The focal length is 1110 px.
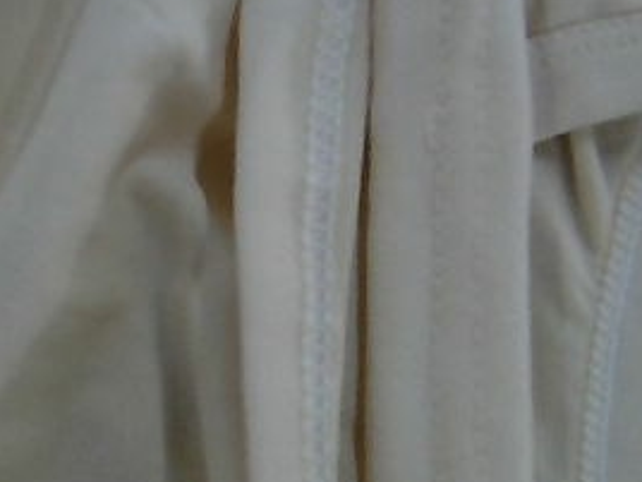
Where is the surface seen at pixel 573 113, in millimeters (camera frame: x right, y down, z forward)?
(45, -22, 206)

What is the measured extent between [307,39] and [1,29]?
0.169 feet

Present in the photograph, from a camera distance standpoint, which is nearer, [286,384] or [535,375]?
[286,384]

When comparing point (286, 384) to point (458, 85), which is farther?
point (458, 85)

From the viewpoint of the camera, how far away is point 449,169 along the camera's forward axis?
0.612 ft

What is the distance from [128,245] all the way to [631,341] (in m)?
0.090

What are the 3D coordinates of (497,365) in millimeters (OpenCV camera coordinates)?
(28, 20, 180)

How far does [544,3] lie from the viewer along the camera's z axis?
0.209 metres

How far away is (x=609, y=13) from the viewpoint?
0.688 feet

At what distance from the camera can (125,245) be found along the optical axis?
0.179 metres

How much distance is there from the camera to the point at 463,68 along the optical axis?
0.625 ft

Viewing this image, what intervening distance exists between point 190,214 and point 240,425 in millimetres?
36

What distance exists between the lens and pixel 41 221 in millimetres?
174

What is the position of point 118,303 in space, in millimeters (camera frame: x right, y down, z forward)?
(-32, 10, 176)

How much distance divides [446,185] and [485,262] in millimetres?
14

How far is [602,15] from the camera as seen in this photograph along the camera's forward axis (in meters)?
0.209

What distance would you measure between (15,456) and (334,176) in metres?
0.067

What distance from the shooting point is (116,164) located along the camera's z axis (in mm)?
180

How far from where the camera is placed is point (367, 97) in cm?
18.9
